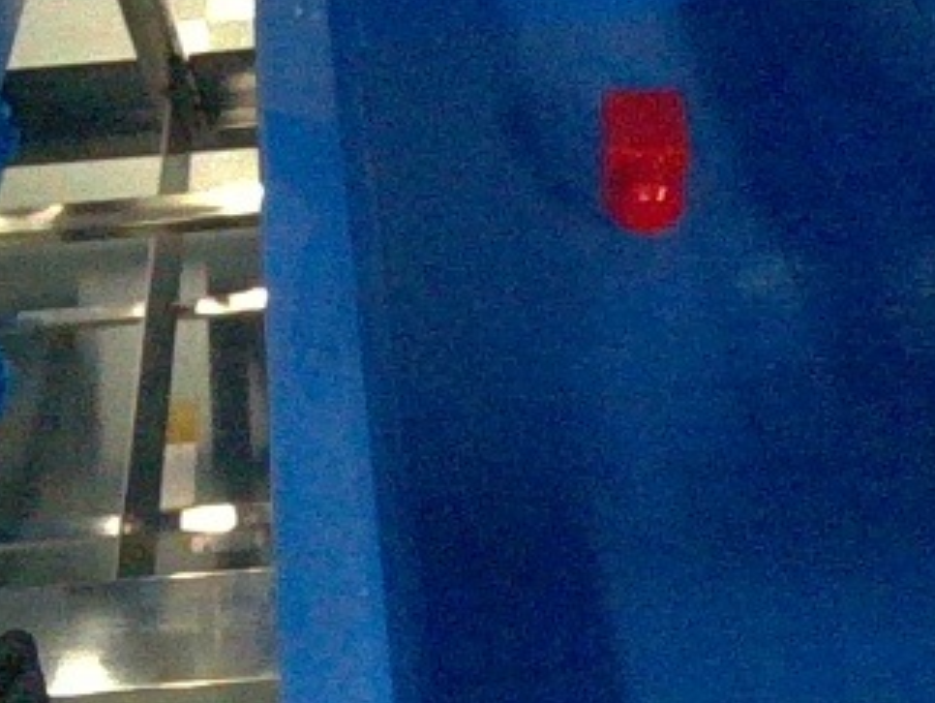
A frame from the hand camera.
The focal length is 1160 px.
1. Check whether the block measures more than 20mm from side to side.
yes
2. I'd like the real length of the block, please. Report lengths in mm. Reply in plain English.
Somewhere around 59mm.
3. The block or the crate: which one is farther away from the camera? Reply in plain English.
I think the block.
